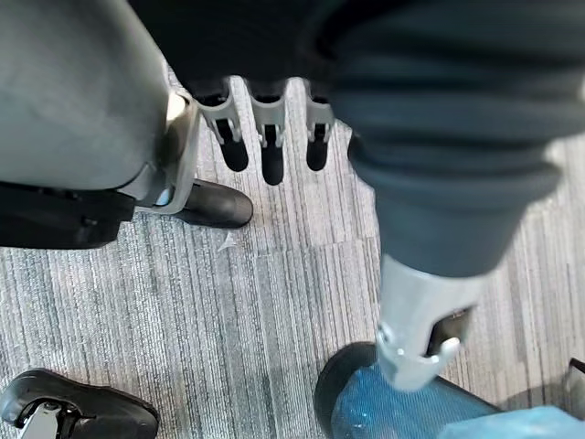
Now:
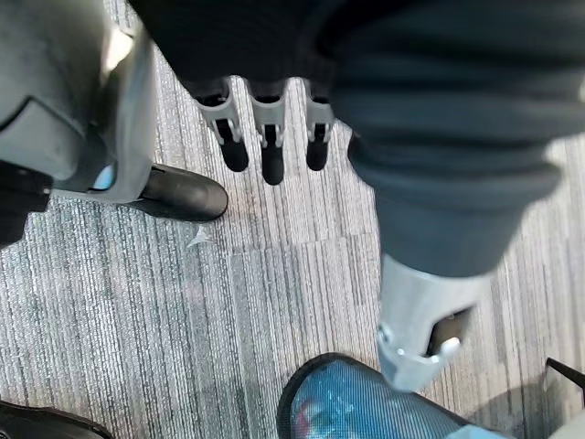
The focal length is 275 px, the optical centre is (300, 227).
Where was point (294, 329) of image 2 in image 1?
[314, 324]
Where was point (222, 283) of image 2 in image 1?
[249, 281]
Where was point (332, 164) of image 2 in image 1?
[348, 171]
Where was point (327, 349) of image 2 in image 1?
[345, 344]
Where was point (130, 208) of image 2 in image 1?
[171, 217]
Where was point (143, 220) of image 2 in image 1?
[181, 228]
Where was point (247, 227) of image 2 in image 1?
[270, 231]
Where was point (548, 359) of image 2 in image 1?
[572, 360]
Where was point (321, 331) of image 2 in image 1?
[338, 327]
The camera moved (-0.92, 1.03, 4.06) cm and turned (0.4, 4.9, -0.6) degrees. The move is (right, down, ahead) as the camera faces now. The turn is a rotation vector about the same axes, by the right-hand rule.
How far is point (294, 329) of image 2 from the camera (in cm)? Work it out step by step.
Match in image 1: (314, 324)
Lens distortion: small
With the camera's turn undone = (314, 324) rotated by (-0.4, -4.9, 0.6) degrees = (289, 326)
Disparity in x = 289 - 294 = -5 px, too small to triangulate
Depth ≈ 43.6 cm
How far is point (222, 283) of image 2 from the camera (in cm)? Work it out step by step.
Match in image 1: (249, 281)
Lens distortion: small
With the camera's turn undone = (249, 281) rotated by (-0.4, -4.9, 0.6) degrees = (224, 283)
Disparity in x = 224 - 222 = 2 px, too small to triangulate
Depth ≈ 40.5 cm
